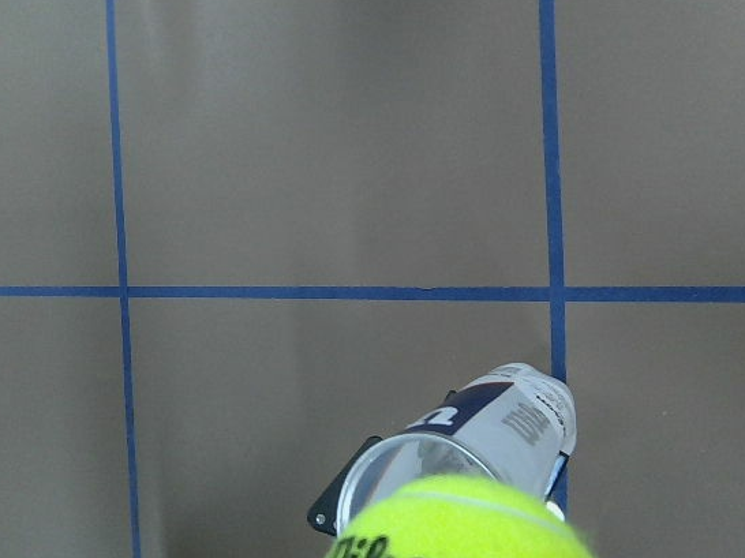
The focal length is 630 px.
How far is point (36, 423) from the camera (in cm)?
65.4
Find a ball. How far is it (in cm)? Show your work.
Pixel: (455, 545)
Edge pixels: (333, 544), (583, 544)
Apparent span = 583 - 333 = 250 px
True span ≈ 5.5 cm
Distance from the camera = focal length · true span / apparent span = 630 · 5.5 / 250 = 13.9 cm
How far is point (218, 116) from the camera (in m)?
0.536
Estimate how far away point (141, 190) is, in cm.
57.6
